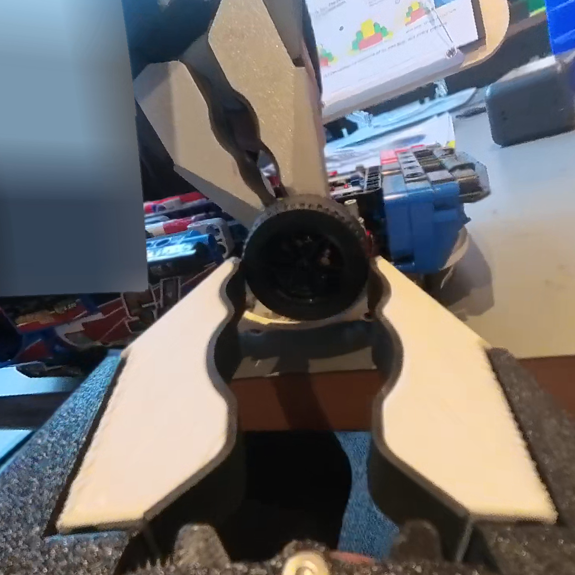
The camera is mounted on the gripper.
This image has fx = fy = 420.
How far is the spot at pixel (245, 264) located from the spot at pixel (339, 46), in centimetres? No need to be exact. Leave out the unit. 64
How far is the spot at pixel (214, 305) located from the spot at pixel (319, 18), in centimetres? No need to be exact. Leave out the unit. 71
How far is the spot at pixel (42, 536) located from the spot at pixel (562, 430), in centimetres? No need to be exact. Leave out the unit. 8
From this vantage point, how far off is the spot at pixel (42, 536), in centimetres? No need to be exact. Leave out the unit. 6
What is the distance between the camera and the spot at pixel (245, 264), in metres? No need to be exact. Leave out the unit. 0.14
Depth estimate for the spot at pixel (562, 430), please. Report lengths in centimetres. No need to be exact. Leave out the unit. 7
